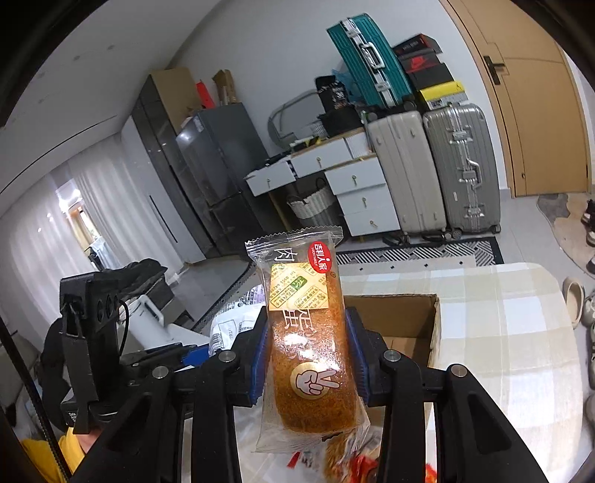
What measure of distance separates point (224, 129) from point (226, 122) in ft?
0.275

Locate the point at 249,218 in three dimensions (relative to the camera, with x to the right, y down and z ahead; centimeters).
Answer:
(-56.8, -38.0, 213.2)

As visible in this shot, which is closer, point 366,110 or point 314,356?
point 314,356

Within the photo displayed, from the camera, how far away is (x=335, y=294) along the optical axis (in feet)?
0.382

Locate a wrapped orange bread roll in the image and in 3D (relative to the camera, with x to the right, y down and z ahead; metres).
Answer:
(308, 345), at (0.000, 0.041, 0.101)

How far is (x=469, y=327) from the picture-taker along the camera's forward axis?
0.323 metres

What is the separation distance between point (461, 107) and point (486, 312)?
3.823ft

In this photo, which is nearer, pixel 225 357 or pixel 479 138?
pixel 225 357

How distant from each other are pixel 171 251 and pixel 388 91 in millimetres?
3730

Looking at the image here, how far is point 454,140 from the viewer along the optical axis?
955 millimetres

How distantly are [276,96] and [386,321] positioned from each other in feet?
7.042

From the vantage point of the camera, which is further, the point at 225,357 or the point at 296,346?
the point at 296,346

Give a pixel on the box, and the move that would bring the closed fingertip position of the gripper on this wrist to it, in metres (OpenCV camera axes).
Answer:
[409, 319], offset (0.165, 0.064, 0.213)

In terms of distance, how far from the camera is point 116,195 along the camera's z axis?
2601 millimetres

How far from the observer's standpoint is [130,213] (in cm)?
280.8

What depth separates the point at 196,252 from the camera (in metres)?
3.197

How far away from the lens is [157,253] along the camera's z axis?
3.189m

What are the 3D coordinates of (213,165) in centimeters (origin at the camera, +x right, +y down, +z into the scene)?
(-89.5, -87.6, 190.5)

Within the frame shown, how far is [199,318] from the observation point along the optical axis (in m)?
1.982
